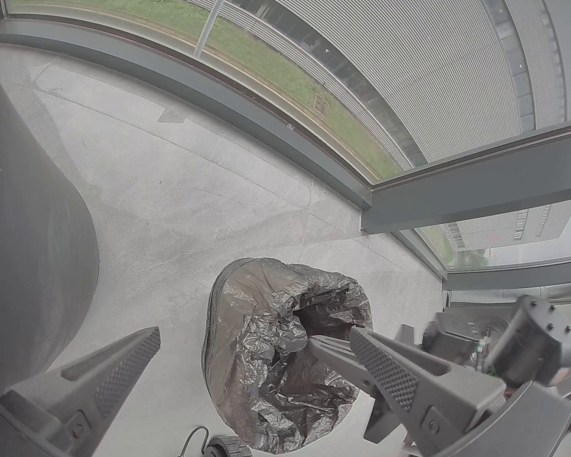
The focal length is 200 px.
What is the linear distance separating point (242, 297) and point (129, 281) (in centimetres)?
24.4

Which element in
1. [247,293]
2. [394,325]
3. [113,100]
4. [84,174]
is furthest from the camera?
[394,325]

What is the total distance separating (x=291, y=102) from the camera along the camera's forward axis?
46.2 cm

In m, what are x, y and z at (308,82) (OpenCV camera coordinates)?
(0.065, -0.340, 0.410)

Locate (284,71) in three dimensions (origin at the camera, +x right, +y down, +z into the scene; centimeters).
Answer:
(0.9, -35.7, 38.8)

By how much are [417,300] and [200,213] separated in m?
1.275

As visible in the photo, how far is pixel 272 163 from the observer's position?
50.6 cm

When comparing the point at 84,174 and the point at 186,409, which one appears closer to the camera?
the point at 84,174

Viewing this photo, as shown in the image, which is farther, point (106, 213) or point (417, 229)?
point (417, 229)

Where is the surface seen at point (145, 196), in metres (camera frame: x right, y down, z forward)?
(-0.257, -0.061, 0.312)

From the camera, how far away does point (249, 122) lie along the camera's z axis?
0.438 m

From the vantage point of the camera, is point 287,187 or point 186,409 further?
point 287,187

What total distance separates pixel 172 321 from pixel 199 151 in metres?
0.353

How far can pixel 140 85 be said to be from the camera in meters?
0.316

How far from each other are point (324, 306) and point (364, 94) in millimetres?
476

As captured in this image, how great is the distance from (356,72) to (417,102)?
0.166 metres

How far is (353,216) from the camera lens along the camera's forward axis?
70.2 centimetres

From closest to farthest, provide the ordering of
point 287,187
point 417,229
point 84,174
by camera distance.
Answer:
point 84,174, point 287,187, point 417,229

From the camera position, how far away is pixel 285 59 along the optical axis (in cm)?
35.7

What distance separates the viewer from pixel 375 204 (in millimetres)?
699

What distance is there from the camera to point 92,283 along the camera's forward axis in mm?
215

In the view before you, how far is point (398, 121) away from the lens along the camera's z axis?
46.2 cm

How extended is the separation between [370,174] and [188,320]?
70.1cm
